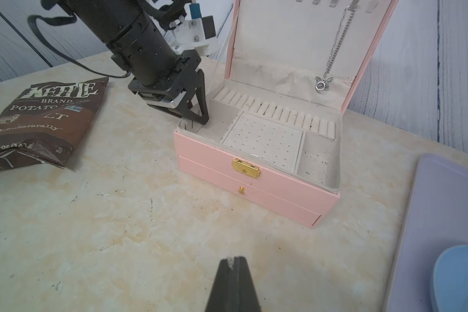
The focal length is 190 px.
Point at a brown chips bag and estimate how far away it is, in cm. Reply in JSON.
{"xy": [38, 130], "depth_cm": 28.8}
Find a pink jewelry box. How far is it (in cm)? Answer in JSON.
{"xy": [264, 150], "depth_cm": 29.2}
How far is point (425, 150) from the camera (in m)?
0.389
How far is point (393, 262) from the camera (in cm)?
23.6
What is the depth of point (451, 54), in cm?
35.7
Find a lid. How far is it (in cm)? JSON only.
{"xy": [284, 29], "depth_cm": 32.5}
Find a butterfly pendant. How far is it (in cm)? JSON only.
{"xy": [322, 82], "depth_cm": 33.7}
